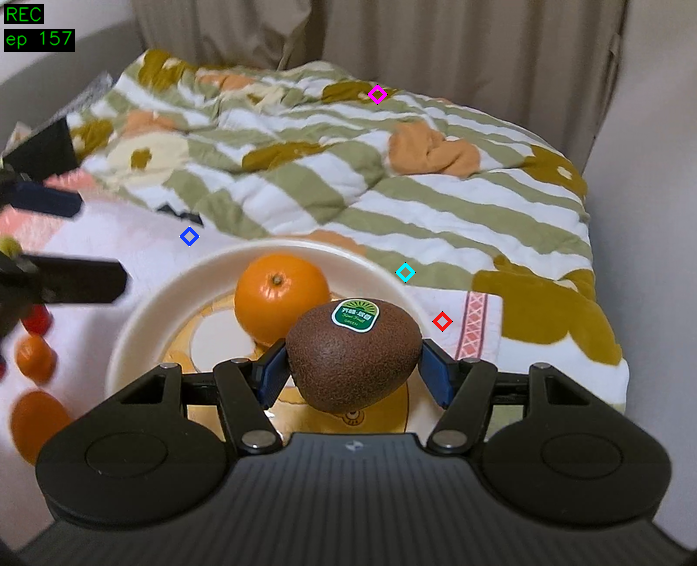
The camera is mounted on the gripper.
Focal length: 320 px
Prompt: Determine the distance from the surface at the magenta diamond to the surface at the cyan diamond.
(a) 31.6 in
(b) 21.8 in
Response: a

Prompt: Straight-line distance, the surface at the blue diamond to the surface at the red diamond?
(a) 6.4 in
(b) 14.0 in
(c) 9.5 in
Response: c

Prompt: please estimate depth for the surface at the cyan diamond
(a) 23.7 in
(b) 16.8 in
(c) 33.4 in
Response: b

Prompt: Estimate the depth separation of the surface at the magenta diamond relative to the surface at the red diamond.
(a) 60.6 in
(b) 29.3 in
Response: b

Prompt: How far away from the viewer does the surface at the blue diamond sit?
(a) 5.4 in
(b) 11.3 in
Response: b

